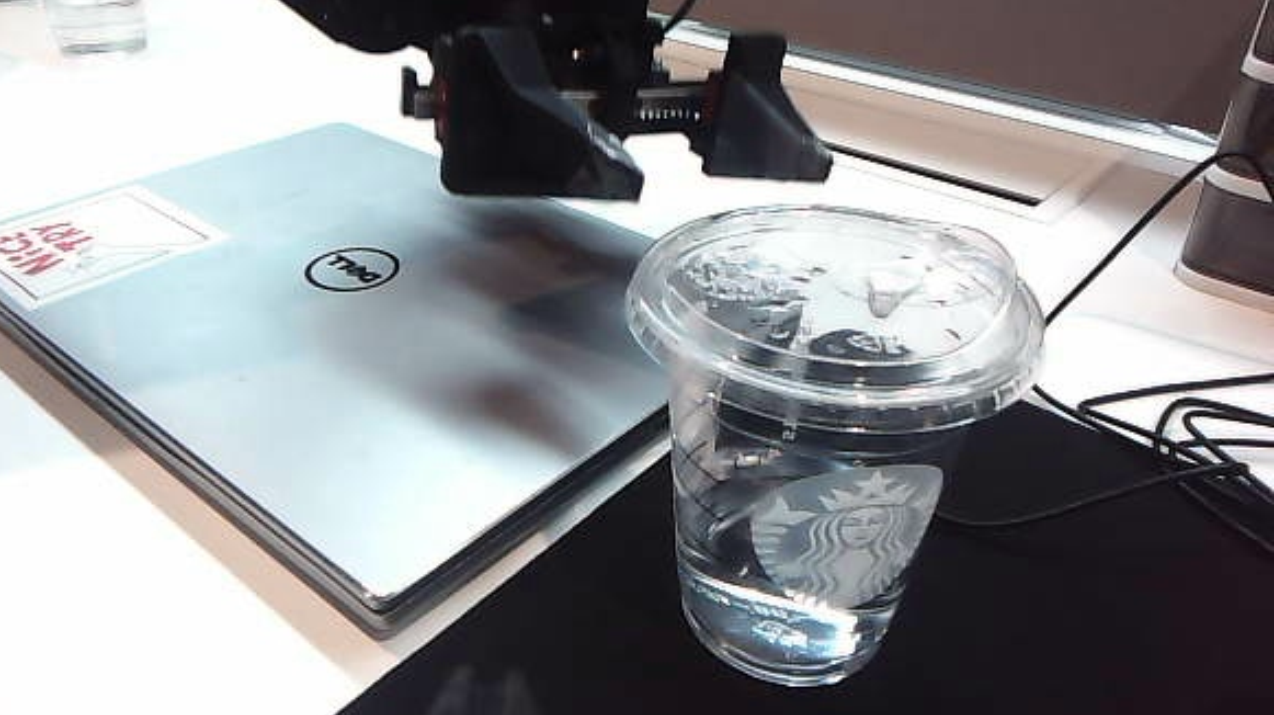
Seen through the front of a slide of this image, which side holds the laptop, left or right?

left

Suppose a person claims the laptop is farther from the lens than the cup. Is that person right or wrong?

right

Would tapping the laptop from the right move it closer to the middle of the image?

no

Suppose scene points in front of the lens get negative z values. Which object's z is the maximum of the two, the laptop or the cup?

the cup

